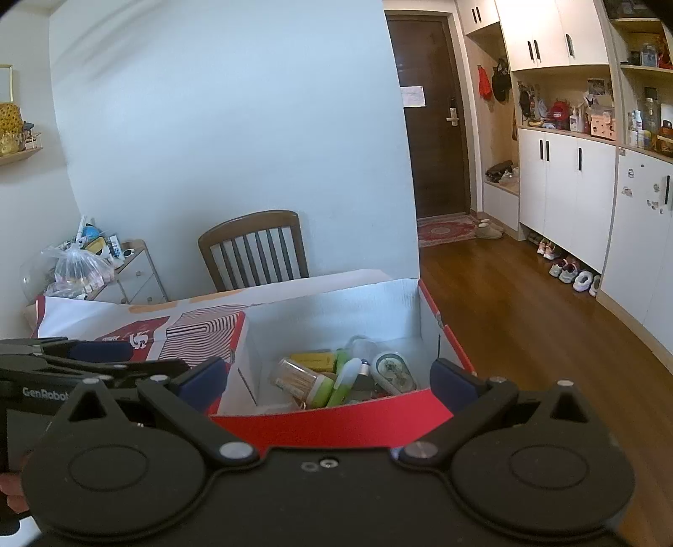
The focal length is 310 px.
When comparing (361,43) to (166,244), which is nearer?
(361,43)

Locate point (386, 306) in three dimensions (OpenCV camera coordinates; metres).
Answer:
(0.087, 0.028, 0.476)

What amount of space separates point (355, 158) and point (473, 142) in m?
1.987

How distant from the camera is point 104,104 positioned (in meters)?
0.978

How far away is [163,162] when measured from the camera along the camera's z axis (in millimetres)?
1162

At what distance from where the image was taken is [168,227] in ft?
4.267

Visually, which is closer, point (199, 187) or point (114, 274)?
point (114, 274)

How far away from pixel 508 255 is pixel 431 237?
697mm

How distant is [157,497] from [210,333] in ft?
1.988

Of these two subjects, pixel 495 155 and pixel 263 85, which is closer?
pixel 263 85

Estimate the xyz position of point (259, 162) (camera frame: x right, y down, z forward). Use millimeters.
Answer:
(-294, -525, 1212)

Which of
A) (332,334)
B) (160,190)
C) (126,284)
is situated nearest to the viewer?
(332,334)

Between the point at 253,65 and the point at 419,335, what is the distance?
1203mm

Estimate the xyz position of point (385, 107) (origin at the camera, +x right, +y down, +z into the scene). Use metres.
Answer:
(0.230, -0.748, 1.136)

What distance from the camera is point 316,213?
4.393 ft

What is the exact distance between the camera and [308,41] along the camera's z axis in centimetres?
98.0

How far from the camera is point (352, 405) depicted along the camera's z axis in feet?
0.913

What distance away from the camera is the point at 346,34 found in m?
0.972

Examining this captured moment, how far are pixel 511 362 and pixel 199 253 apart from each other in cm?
158.0

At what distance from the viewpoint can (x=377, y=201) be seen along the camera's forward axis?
4.379 feet

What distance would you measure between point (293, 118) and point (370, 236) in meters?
0.627

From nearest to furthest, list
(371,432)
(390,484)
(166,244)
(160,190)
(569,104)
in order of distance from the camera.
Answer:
(390,484) < (371,432) < (160,190) < (166,244) < (569,104)

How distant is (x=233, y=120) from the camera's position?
1.116m
